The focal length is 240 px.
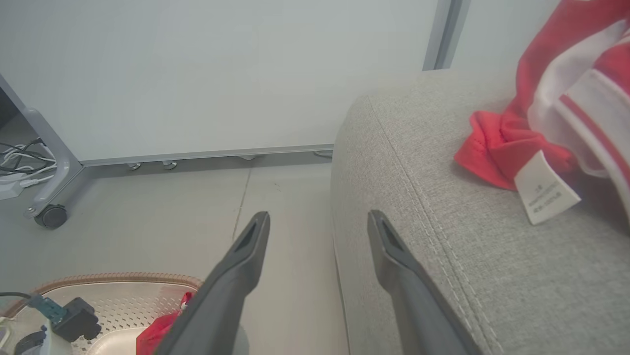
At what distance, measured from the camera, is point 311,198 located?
0.651 metres

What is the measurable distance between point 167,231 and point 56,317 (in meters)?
0.364

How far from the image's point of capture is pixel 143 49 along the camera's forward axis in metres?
0.493

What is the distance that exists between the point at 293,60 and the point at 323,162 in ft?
1.025

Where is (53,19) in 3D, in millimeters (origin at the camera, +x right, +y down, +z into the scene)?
(-514, -351, 435)

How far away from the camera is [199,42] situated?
495mm

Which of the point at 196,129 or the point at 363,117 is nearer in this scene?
the point at 363,117

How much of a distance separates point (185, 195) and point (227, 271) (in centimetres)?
68.2

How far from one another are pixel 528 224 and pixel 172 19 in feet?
2.081

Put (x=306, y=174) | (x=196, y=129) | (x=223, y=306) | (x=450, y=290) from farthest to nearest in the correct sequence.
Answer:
1. (x=306, y=174)
2. (x=196, y=129)
3. (x=450, y=290)
4. (x=223, y=306)

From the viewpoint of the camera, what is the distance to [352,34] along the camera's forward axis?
1.674ft

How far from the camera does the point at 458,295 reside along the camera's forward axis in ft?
0.403

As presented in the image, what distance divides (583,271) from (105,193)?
3.078 ft

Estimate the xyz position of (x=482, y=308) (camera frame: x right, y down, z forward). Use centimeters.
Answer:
(8.0, 5.3, 11.3)

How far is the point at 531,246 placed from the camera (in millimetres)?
118

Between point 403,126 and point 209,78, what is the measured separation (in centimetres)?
50.0

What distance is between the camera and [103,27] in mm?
456

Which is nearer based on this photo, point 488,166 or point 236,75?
point 488,166

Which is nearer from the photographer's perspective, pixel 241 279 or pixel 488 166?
pixel 241 279

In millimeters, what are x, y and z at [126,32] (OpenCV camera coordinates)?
(-380, -334, 467)

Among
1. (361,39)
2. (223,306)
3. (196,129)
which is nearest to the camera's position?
(223,306)

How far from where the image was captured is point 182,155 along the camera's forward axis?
67.9 centimetres

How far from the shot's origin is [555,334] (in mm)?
94
